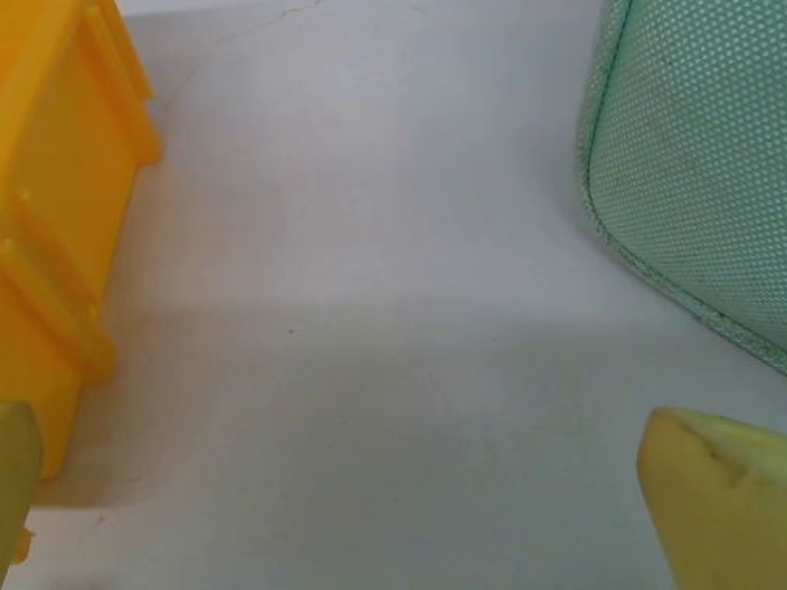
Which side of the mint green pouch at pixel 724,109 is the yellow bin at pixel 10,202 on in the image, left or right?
Left
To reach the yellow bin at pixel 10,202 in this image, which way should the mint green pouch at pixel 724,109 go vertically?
Down
